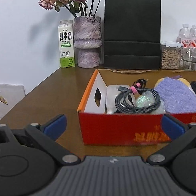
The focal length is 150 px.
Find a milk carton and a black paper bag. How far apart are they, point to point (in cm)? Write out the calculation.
Milk carton: pixel (66, 44), depth ~ 67.8 cm
Black paper bag: pixel (132, 33), depth ~ 63.5 cm
Offset in the image plane ~ 31.4 cm
Depth offset = 67.8 - 63.5 = 4.3 cm
Total distance = sqrt(offset in the image plane**2 + depth offset**2) = sqrt(31.4**2 + 4.3**2) = 31.7 cm
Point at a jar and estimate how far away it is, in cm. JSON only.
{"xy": [170, 57], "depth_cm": 66.1}
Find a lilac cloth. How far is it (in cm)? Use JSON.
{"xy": [179, 98], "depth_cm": 29.7}
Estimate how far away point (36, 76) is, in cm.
85.6
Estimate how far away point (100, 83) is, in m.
0.40
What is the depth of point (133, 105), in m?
0.29
